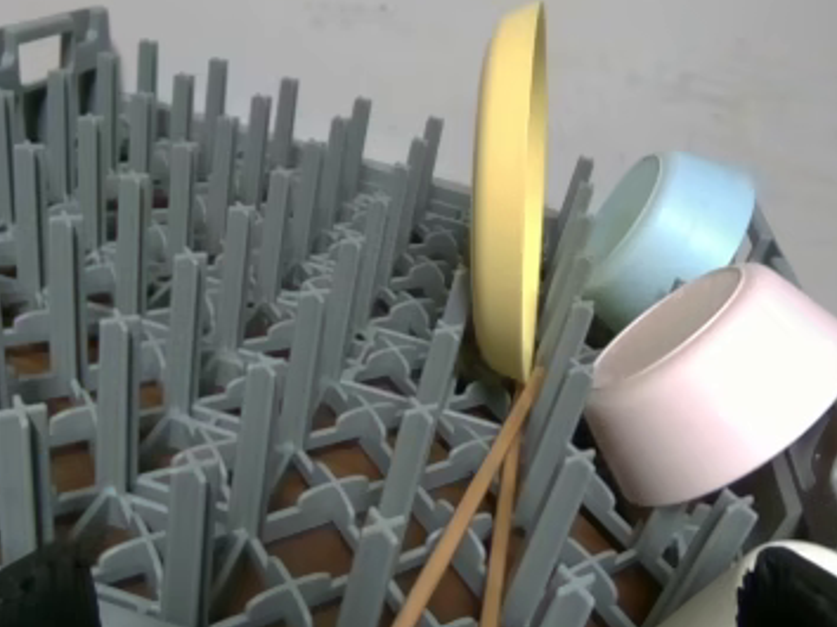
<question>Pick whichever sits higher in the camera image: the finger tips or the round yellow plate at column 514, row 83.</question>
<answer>The round yellow plate at column 514, row 83</answer>
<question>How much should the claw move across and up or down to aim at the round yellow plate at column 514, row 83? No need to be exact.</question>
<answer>Right by 4 centimetres, up by 2 centimetres</answer>
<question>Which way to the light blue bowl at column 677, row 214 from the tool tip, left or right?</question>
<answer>Right</answer>
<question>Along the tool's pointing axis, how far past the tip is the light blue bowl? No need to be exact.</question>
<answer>About 31 centimetres</answer>
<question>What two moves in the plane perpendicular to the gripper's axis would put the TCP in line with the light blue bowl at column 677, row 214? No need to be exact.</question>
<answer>Right by 13 centimetres, down by 6 centimetres</answer>
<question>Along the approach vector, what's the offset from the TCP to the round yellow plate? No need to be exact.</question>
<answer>About 24 centimetres</answer>
